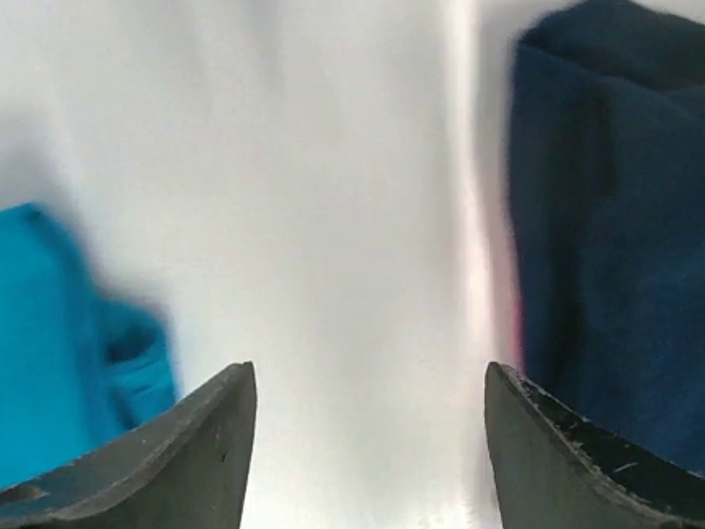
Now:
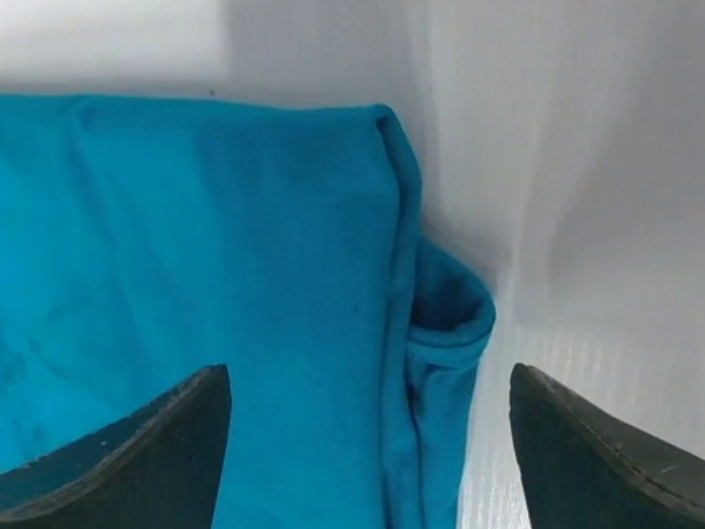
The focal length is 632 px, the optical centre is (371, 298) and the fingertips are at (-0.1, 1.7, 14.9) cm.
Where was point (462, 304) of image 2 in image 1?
[143, 335]
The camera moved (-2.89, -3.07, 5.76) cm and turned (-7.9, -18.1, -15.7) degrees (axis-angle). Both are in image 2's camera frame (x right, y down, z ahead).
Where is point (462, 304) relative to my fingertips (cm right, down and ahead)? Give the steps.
In image 1: (143, 335)
Lens distortion: small
Corrected for the turn = (143, 335) rotated by (7.9, 18.1, 15.7) degrees = (359, 215)
Parallax in x = 359 − 462 = -103 px
Pixels from centre = 359 − 371 = -12 px
Depth = (focal length × move right − pixels from centre × move ahead) / parallax = (632 × (-2.89) − (-12) × 5.76) / (-103) = (-1826.48 − (-69.12)) / (-103) = -1757.36 / (-103) = 17.1 cm
Right of the camera = (x − centre x) × depth / focal length = (462 − 371) × 17.1 / 632 = 2.5 cm
Down from the camera = (y − centre y) × depth / focal length = (304 − 298) × 17.1 / 632 = 0.2 cm
Offset = (right, down, depth) − fingertips = (2.5, 0.2, 17.1) − (-0.1, 1.7, 14.9) = (2.6, -1.5, 2.2) cm
Is that point where the fingertips would close? no
